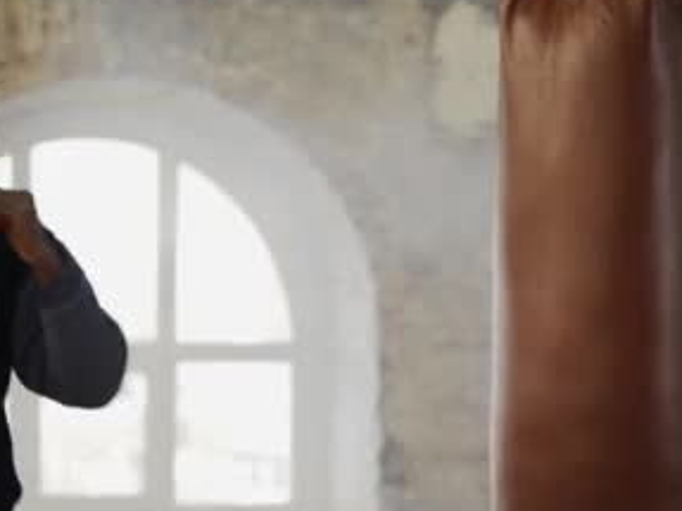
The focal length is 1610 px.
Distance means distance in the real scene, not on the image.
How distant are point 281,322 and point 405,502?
78 cm

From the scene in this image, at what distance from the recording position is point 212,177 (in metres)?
5.21

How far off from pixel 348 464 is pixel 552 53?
259 centimetres

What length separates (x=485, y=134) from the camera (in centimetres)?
499

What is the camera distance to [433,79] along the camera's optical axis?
495 centimetres

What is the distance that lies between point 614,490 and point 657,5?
0.82 m

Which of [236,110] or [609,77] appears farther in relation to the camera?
[236,110]

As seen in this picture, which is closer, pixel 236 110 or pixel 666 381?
pixel 666 381

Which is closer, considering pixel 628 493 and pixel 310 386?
pixel 628 493

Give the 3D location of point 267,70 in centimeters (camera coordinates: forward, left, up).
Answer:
(482, 22, 55)

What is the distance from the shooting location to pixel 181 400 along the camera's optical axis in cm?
524

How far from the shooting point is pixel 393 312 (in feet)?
16.1

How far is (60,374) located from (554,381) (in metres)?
0.84

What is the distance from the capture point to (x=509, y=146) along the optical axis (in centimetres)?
282

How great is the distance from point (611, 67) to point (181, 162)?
8.75ft

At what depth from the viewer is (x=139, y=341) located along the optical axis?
519 centimetres

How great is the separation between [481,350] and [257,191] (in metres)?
0.91

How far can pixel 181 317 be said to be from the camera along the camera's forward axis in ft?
17.2

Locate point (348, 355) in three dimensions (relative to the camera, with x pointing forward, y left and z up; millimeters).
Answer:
(5142, -23, -318)

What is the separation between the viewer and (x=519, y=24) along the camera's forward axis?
9.24 feet

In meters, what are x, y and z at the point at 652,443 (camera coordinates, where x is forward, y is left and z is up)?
(2.72, -0.53, -0.32)
